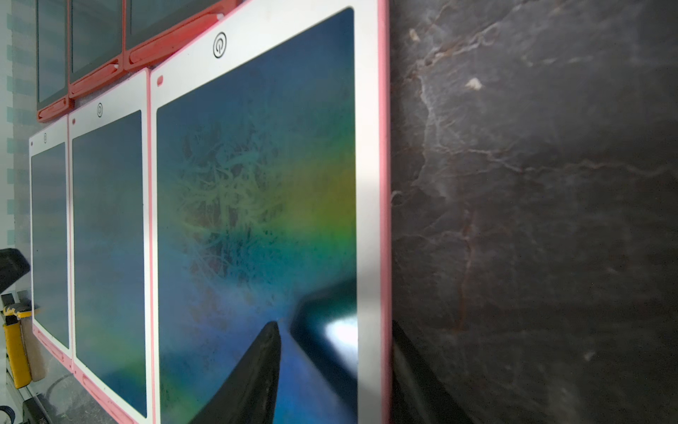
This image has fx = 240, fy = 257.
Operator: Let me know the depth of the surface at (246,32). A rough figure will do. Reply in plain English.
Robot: The camera is separated from the surface at (246,32) by 12 centimetres.
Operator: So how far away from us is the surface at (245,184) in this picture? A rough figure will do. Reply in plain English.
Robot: Along the camera's viewing axis, the surface at (245,184) is 12 centimetres out.
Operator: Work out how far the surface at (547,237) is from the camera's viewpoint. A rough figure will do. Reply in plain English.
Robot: Relative to the camera, the surface at (547,237) sits at a depth of 7 centimetres.
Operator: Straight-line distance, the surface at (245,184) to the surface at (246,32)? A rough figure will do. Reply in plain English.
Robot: Measured in 3D, the distance from the surface at (245,184) to the surface at (246,32) is 7 centimetres.
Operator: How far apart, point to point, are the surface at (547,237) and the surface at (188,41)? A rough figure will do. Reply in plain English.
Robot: The vector from the surface at (547,237) to the surface at (188,41) has a length of 21 centimetres.
